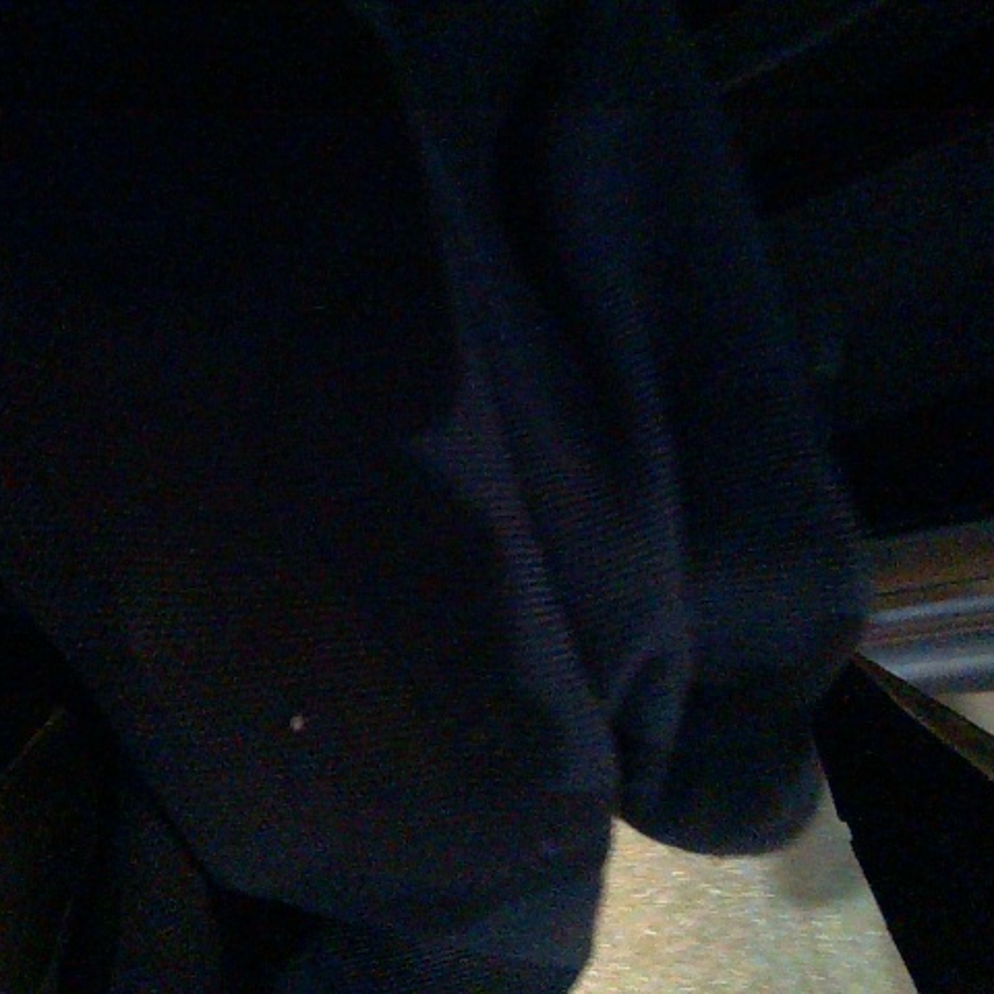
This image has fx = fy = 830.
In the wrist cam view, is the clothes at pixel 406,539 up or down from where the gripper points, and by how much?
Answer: Up by 2.4 cm.
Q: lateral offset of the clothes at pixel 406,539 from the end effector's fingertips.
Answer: Left by 0.8 cm.
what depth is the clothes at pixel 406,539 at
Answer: Roughly 8.0 cm.
